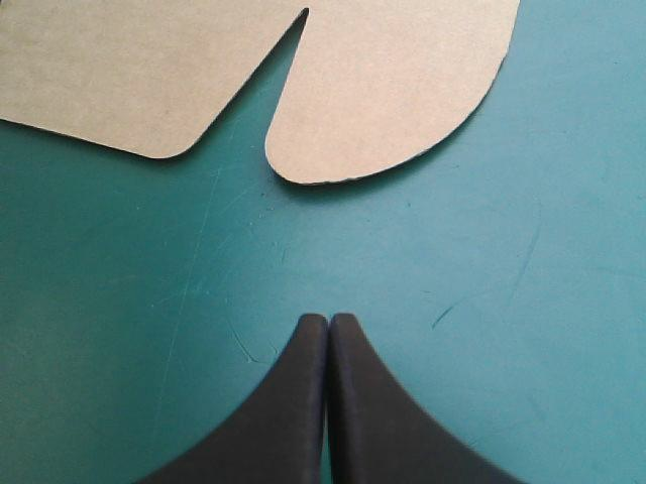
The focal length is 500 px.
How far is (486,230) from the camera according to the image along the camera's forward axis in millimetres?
212

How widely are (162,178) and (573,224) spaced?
0.596ft

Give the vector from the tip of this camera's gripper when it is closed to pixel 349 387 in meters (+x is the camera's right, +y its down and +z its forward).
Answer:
(0.003, -0.003, -0.037)

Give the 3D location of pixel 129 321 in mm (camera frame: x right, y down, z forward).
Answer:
(-81, 43, 211)

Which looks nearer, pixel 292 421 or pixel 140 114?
pixel 292 421

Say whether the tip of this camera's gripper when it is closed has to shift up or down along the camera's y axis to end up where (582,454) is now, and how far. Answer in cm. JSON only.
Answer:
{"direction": "down", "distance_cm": 5.2}

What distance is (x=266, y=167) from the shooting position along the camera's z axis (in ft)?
0.755

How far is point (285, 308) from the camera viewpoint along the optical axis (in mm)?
208

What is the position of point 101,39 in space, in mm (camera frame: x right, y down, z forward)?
(-113, -92, 258)

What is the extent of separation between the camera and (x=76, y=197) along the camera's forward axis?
0.761ft

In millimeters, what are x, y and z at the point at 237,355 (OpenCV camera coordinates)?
(-34, 56, 203)

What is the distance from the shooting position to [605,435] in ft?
0.596

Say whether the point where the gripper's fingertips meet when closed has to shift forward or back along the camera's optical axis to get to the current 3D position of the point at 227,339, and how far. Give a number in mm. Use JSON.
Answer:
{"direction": "forward", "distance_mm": 83}

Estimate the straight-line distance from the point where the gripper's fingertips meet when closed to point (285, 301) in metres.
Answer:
0.088

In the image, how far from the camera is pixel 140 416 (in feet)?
0.650

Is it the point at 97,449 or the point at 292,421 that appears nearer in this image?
the point at 292,421

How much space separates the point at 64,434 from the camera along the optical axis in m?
0.199

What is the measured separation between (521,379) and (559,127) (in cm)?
11.2

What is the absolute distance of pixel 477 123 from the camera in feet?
0.749

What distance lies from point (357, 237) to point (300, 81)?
8.2cm

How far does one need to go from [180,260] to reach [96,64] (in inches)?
4.51

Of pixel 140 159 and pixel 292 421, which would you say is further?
pixel 140 159

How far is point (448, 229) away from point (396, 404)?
0.142 metres

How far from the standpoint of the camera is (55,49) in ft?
0.847

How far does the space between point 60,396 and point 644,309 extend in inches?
9.23
